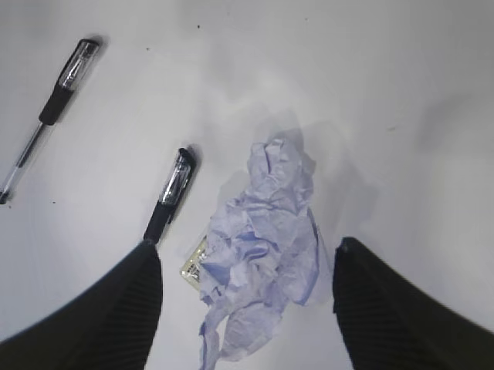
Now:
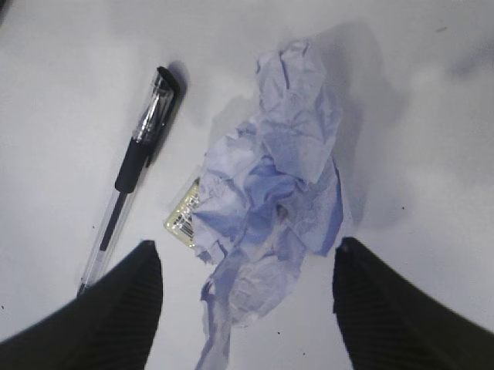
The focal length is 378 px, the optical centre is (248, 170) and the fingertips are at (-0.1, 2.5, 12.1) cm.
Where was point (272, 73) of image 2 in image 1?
[258, 161]
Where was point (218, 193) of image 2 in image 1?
[219, 249]
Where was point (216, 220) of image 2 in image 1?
[217, 270]
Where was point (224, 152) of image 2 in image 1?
[224, 216]
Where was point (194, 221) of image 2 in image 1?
[200, 270]
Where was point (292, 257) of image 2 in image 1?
[276, 305]
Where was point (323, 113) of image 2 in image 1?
[297, 191]
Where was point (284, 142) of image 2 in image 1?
[262, 214]
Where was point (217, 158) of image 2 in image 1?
[219, 221]
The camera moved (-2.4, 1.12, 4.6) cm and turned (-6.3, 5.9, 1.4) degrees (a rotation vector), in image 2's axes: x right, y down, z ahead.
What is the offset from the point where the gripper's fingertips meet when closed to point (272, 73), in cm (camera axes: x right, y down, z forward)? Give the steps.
Same point in image 1: (258, 161)
Lens distortion: small
With the camera's turn undone = (258, 161) rotated by (6.3, -5.9, -1.4) degrees = (218, 119)
Parallax in x = 218 - 272 = -54 px
Pixels from centre = 218 - 248 = -30 px
Depth = (focal length * move right - pixels from centre * move ahead) / parallax = (378 * (-2.4) - (-30) * 4.6) / (-54) = (-907.2 - (-138)) / (-54) = -769.2 / (-54) = 14.2 cm
Right of the camera = (x - centre x) * depth / focal length = (272 - 248) * 14.2 / 378 = 0.9 cm
Down from the camera = (y - centre y) * depth / focal length = (73 - 170) * 14.2 / 378 = -3.6 cm
Offset = (right, down, depth) - fingertips = (0.9, -3.6, 14.2) - (-0.1, 2.5, 12.1) = (1.0, -6.1, 2.1) cm
Between the fingers? no
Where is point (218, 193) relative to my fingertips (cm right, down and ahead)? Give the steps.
Same point in image 1: (219, 249)
Lens distortion: small
With the camera's turn undone = (219, 249) rotated by (6.3, -5.9, -1.4) degrees = (182, 208)
Parallax in x = 182 - 218 = -36 px
Pixels from centre = 182 - 248 = -66 px
Depth = (focal length * move right - pixels from centre * move ahead) / parallax = (378 * (-2.4) - (-66) * 4.6) / (-36) = (-907.2 - (-303.6)) / (-36) = -603.6 / (-36) = 16.8 cm
Right of the camera = (x - centre x) * depth / focal length = (218 - 248) * 16.8 / 378 = -1.3 cm
Down from the camera = (y - centre y) * depth / focal length = (193 - 170) * 16.8 / 378 = 1.0 cm
Offset = (right, down, depth) - fingertips = (-1.3, 1.0, 16.8) - (-0.1, 2.5, 12.1) = (-1.2, -1.5, 4.7) cm
Between the fingers? no
